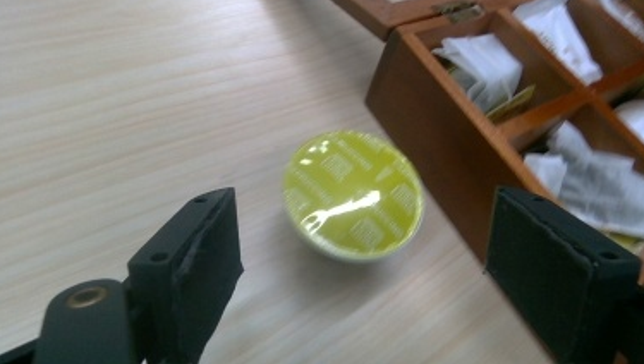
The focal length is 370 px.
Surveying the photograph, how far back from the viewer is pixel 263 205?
167 millimetres

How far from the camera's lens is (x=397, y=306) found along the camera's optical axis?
0.508ft

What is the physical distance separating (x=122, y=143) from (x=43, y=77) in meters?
0.054

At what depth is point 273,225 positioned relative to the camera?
163mm

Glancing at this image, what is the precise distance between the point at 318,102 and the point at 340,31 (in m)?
0.061

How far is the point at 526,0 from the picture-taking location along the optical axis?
194mm

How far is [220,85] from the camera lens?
0.641ft

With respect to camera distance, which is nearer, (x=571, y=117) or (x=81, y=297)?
(x=81, y=297)

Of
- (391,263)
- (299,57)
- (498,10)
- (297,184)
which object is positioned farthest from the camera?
(299,57)

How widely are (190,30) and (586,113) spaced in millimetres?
205

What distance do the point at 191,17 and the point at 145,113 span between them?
73 millimetres

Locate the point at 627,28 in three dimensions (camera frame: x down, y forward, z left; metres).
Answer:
(-0.082, 0.197, -0.164)

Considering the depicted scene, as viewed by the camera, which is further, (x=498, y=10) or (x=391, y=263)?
(x=498, y=10)

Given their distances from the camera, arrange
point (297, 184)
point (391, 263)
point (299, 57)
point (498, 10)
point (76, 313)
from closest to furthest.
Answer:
1. point (76, 313)
2. point (297, 184)
3. point (391, 263)
4. point (498, 10)
5. point (299, 57)

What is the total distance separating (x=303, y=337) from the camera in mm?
142

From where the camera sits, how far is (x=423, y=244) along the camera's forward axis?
0.561 ft

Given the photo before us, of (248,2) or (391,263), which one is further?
(248,2)

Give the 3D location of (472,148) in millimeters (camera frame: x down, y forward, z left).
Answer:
(-13, 149, -61)

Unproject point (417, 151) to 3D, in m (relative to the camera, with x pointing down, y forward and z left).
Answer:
(-0.015, 0.180, -0.047)

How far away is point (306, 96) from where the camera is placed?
20.2 cm

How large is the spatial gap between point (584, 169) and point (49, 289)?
0.211 metres

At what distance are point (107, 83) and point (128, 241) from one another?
8.5cm

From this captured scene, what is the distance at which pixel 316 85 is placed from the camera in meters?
0.207
